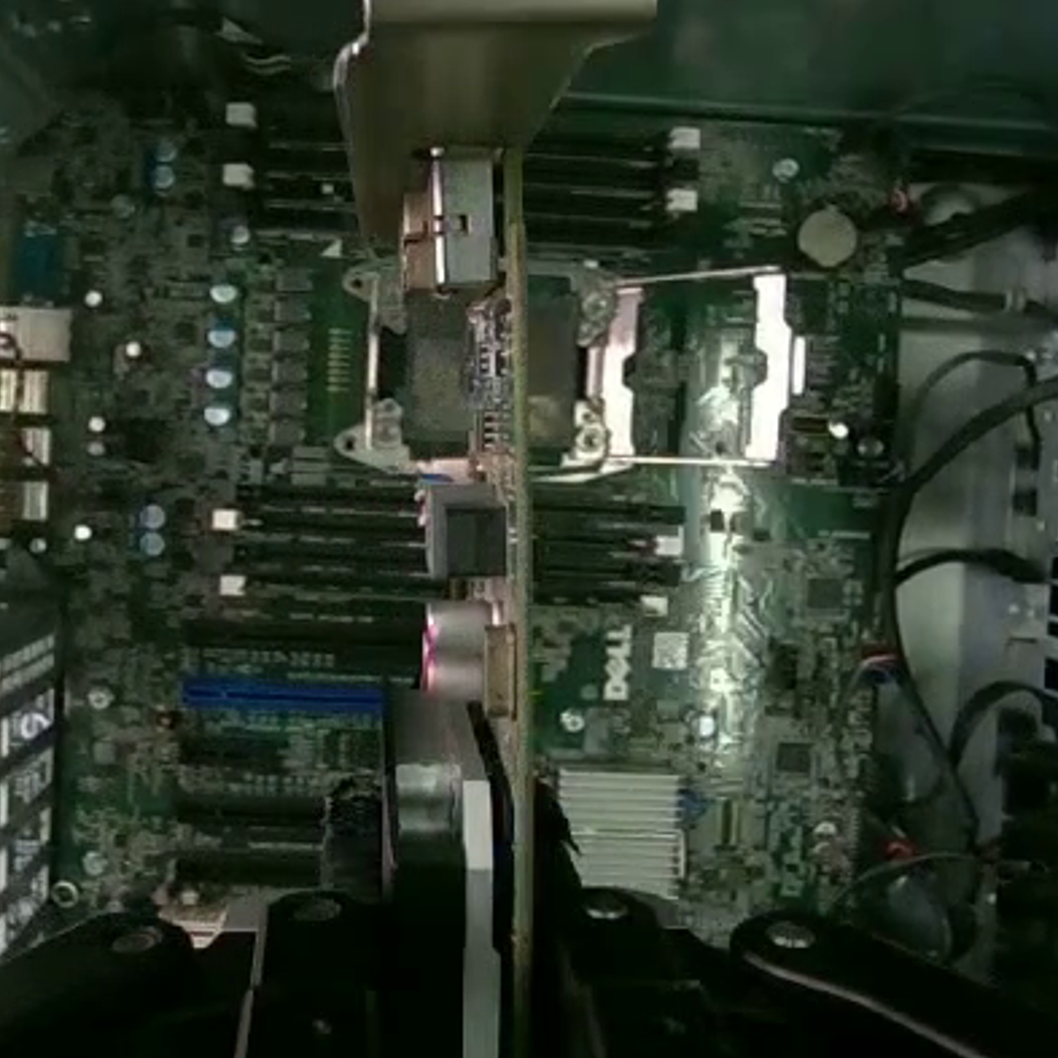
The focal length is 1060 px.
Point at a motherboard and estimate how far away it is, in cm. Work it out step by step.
Location: (251, 421)
Opposite edges: (14, 506), (872, 524)
Span in pixels = sqrt((872 - 14)^2 + (524 - 506)^2) = 858 px
Real span: about 29.3 cm
Depth = focal length * real span / span in pixels = 1060 * 29.3 / 858 = 36.2 cm
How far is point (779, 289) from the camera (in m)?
0.318
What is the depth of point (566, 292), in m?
0.364
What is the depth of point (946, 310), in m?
0.378
